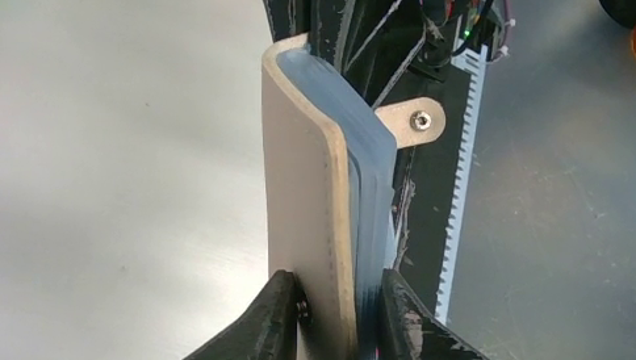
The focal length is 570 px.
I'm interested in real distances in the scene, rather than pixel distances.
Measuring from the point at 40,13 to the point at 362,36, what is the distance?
0.35 meters

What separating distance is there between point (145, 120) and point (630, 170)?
1.837 ft

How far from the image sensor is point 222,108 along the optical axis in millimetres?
487

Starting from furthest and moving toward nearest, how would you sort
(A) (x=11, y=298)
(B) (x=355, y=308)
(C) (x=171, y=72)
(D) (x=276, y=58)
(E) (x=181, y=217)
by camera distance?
(C) (x=171, y=72), (E) (x=181, y=217), (A) (x=11, y=298), (D) (x=276, y=58), (B) (x=355, y=308)

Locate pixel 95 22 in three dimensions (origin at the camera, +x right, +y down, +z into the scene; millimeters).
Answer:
(-177, -125, 469)

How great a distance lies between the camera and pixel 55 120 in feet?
1.42

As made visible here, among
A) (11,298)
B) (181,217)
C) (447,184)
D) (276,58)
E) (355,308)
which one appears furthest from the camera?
(447,184)

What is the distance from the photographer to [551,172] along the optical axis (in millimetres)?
618

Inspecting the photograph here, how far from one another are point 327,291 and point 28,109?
1.220 ft

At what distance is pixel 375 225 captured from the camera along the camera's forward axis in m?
0.13

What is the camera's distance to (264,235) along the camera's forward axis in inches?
18.28

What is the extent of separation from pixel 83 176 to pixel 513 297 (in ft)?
1.30

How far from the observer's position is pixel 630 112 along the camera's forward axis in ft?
2.33

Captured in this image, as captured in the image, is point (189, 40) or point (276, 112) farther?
point (189, 40)

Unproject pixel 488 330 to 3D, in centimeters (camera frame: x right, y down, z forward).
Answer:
(15.9, 14.1, 51.7)

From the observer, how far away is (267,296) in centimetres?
12.3

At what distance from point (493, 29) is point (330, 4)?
527mm

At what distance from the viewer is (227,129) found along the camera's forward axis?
483mm

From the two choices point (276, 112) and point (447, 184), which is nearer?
point (276, 112)

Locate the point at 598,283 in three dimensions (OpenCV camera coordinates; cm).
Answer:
(30.2, 11.1, 59.1)

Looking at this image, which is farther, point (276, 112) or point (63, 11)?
point (63, 11)

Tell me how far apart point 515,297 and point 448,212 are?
108mm

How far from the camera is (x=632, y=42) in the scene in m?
0.76
